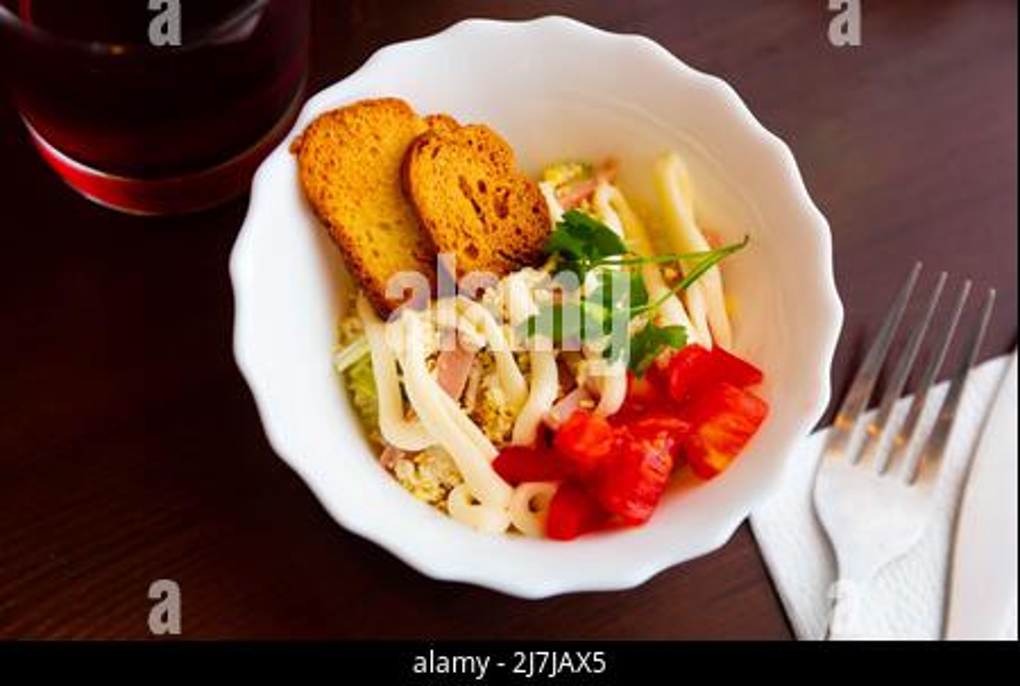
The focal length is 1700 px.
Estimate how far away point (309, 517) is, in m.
0.45
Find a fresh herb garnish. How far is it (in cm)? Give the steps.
Location: (613, 293)
Edge pixels: (554, 277), (690, 286)
Span in pixels = √((690 − 554)² + (286 − 277)²) = 136 px
Physical span ≈ 3.5 cm
Distance from the camera = focal length × physical span / span in pixels = 1700 × 3.5 / 136 = 43.8 cm
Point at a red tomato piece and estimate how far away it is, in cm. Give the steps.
Location: (719, 426)
Edge pixels: (694, 472), (744, 390)
Span in pixels = √((744 − 694)² + (472 − 390)²) = 96 px
Physical span ≈ 2.4 cm
Distance from the camera = focal length × physical span / span in pixels = 1700 × 2.4 / 96 = 42.5 cm
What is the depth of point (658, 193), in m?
0.46
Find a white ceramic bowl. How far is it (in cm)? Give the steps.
Location: (545, 127)
Edge pixels: (264, 422), (794, 168)
Span in pixels = √((794 − 264)² + (422 − 168)²) = 588 px
Physical span ≈ 15.1 cm
Distance from the camera = focal length × physical span / span in pixels = 1700 × 15.1 / 588 = 43.7 cm
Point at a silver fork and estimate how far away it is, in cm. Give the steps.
Location: (887, 453)
Edge pixels: (828, 635), (946, 277)
Span in pixels = √((946 − 828)² + (635 − 277)²) = 377 px
Physical span ≈ 10.4 cm
Distance from the camera = focal length × physical span / span in pixels = 1700 × 10.4 / 377 = 46.9 cm
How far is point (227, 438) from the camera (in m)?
0.45
